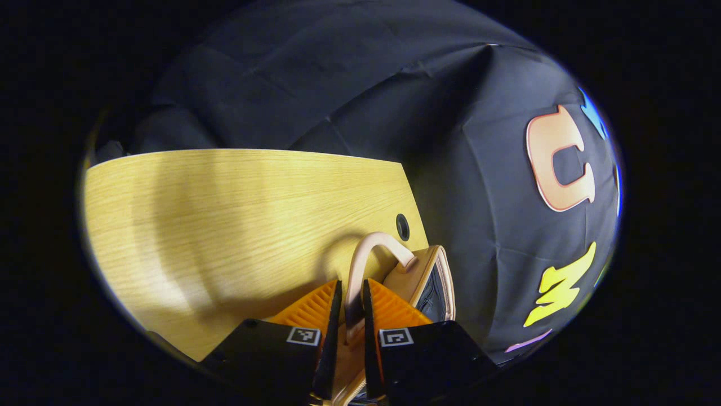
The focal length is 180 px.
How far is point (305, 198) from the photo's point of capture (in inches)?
5.18

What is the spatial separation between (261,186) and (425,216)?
13.67 inches

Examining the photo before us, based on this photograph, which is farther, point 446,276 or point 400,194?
point 400,194

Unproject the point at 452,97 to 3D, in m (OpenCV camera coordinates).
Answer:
(0.190, -0.250, 0.268)

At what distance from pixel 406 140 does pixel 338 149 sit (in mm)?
188

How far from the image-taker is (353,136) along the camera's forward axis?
1.375 ft

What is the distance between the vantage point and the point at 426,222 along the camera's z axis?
0.378 meters

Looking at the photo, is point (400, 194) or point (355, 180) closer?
point (355, 180)

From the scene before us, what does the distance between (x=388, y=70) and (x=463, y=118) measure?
192 mm

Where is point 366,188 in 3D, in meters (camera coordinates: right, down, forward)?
(0.009, -0.023, 0.215)

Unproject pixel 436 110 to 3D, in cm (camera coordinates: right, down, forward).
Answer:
(16.0, -22.3, 30.0)

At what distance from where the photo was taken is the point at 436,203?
0.359 meters

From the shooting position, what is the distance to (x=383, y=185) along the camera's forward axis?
0.258 m

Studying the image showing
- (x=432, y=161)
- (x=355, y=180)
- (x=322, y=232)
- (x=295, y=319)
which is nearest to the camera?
(x=295, y=319)

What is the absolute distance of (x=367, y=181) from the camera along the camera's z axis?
0.726 feet

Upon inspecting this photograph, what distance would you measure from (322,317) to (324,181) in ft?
0.399

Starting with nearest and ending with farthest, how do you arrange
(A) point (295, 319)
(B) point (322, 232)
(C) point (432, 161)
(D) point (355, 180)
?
(A) point (295, 319)
(B) point (322, 232)
(D) point (355, 180)
(C) point (432, 161)

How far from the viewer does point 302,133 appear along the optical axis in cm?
43.3

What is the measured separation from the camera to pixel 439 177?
343 mm

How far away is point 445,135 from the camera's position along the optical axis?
30.8 cm

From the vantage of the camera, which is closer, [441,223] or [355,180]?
[355,180]

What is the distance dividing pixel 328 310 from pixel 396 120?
1.330ft

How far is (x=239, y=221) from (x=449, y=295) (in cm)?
30.3
